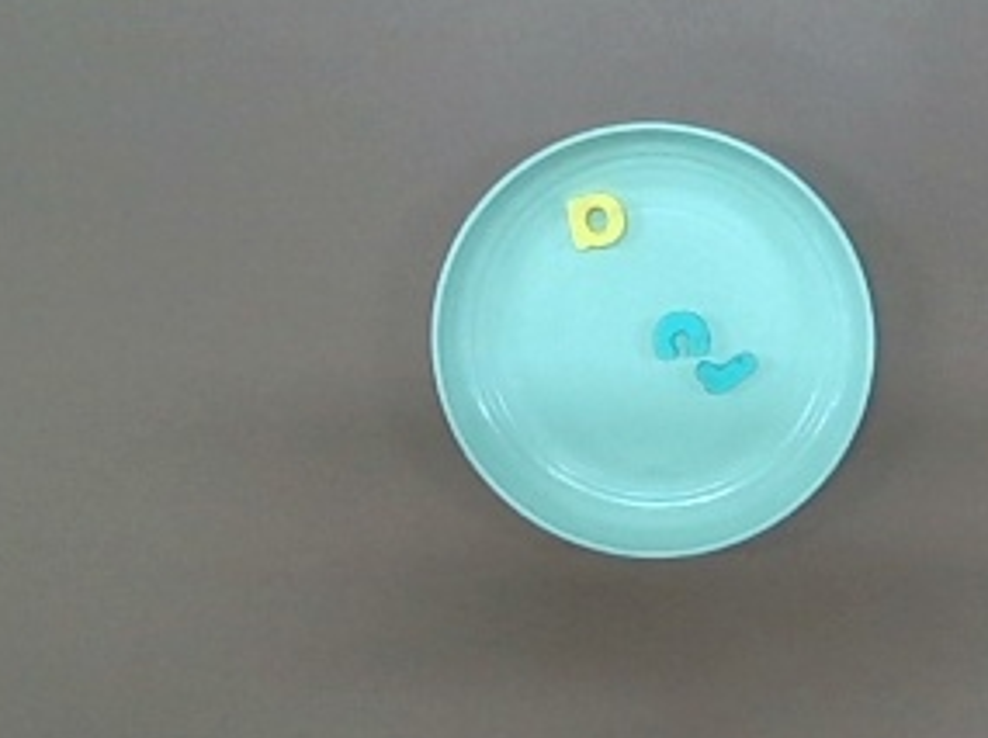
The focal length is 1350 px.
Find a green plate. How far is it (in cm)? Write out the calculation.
Pixel: (653, 310)
Edge pixels: (435, 341), (871, 341)
Apparent size = 871 - 435 = 436 px
True size ~ 19.5 cm
Depth = focal length * true size / apparent size = 1350 * 19.5 / 436 = 60.4 cm
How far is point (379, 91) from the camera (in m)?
0.606
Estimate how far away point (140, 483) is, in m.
0.642
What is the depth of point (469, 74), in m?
0.604
